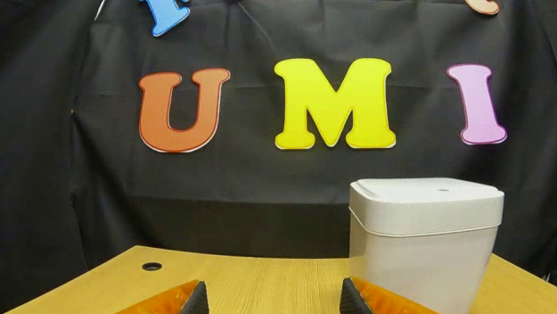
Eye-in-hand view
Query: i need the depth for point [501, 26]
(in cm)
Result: 67.0
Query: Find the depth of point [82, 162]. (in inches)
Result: 32.5
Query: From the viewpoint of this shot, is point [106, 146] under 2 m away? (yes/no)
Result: yes
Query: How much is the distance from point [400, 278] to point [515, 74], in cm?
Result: 86.7
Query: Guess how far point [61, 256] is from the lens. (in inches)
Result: 27.6
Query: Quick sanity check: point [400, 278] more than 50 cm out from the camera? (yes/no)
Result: no
